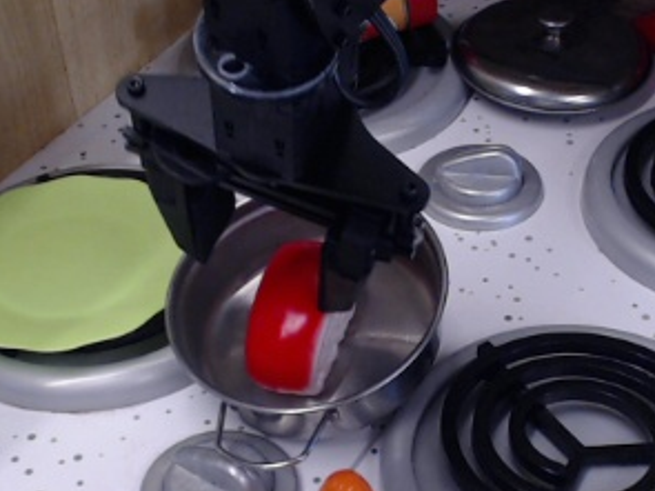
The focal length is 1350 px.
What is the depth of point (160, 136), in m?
0.42
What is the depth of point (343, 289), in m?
0.44
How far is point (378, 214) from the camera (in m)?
0.41
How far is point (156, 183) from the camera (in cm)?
42.8
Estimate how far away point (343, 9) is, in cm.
34.8
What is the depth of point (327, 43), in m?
0.35
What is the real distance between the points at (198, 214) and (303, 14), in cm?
11.7
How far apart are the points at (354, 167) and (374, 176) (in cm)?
0.7
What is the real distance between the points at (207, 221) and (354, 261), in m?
0.07
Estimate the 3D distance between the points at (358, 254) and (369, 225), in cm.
1.0
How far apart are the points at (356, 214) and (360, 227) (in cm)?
0.5
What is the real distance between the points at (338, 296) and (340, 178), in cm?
5.2
